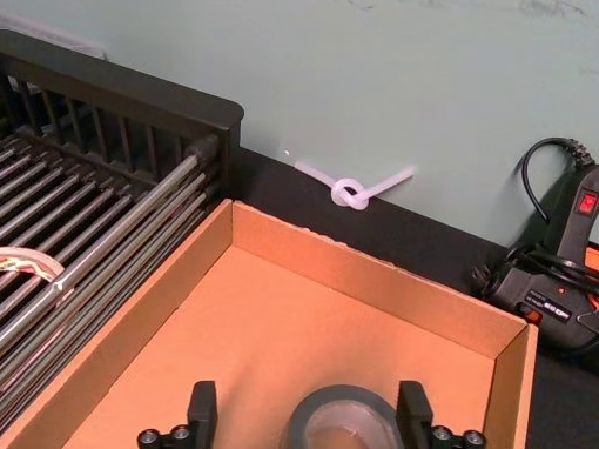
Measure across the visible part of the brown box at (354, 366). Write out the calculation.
True span: about 22.6 cm
Opposite edges: (68, 366), (532, 367)
Span in pixels = sqrt((532 - 68)^2 + (367 - 366)^2) = 464 px
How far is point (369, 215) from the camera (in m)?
0.362
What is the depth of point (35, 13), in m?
0.436
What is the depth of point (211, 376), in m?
0.257
